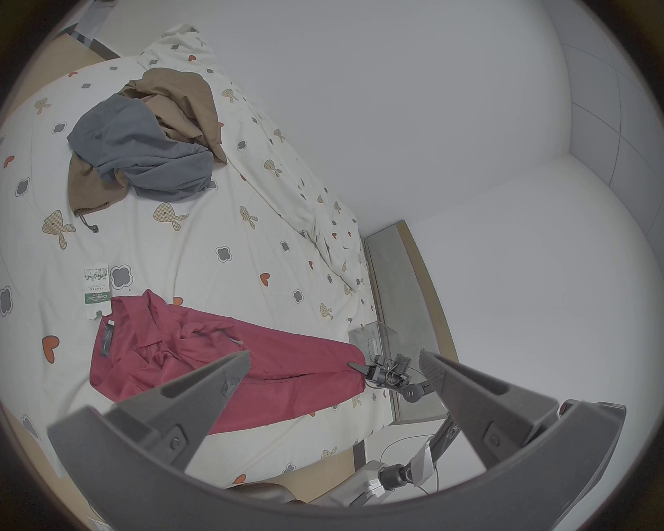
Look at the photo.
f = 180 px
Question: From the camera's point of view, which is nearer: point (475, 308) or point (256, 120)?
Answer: Point (256, 120).

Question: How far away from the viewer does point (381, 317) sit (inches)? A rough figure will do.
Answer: Approximately 48 inches.

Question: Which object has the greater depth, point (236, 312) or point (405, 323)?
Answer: Point (405, 323).

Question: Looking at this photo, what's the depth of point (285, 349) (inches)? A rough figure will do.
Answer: Approximately 17 inches.

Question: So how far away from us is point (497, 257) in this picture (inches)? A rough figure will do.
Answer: Approximately 42 inches.

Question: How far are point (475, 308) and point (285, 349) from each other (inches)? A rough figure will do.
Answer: Approximately 49 inches.

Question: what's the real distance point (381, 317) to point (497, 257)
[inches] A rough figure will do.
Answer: Approximately 40 inches.

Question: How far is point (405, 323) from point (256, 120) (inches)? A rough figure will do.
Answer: Approximately 56 inches.

